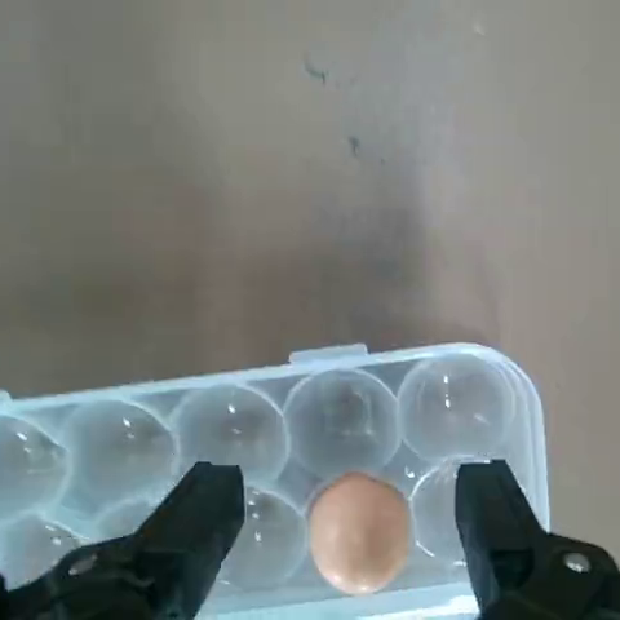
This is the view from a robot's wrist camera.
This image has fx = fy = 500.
### How wide is the egg from the gripper's point of view (metres)? Roughly is fine.
0.04m

### How far away does the egg sit from the point where this was shot (metres)? Roughly is fine.
0.20m

